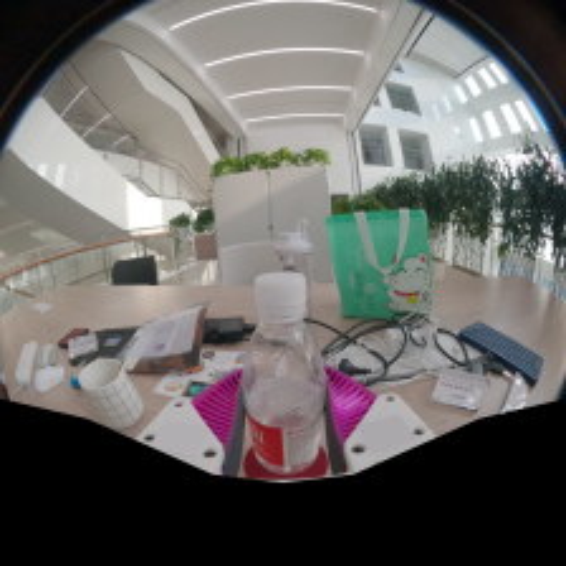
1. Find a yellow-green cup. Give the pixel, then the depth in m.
not in the image
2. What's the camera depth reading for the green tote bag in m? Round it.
0.5 meters
